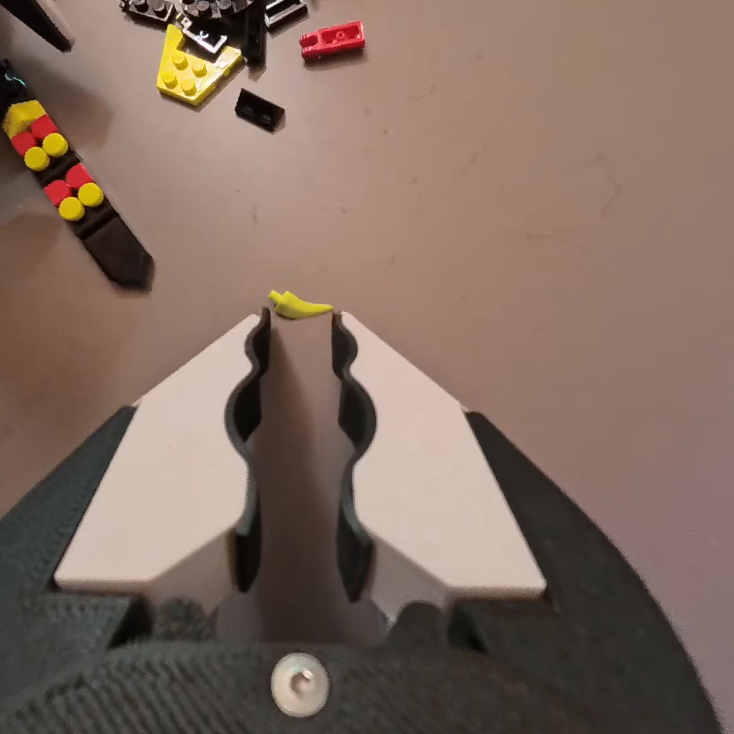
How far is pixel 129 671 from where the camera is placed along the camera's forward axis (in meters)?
0.048

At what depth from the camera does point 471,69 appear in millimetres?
169

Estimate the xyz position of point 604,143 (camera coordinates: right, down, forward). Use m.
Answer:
(0.075, -0.074, 0.167)

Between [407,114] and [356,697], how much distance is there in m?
0.169

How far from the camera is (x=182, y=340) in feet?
0.507

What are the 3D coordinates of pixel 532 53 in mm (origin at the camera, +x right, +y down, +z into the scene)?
(55, -108, 170)

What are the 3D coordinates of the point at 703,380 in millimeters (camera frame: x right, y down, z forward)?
(98, 4, 159)

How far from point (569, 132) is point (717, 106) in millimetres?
46

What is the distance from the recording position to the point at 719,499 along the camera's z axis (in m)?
0.155

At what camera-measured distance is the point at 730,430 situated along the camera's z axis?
157 millimetres

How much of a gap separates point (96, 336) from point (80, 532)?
10.9cm

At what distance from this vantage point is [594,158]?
166mm

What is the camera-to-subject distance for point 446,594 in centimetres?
6.6

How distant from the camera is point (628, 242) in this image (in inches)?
6.43

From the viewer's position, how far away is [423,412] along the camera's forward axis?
0.096 meters
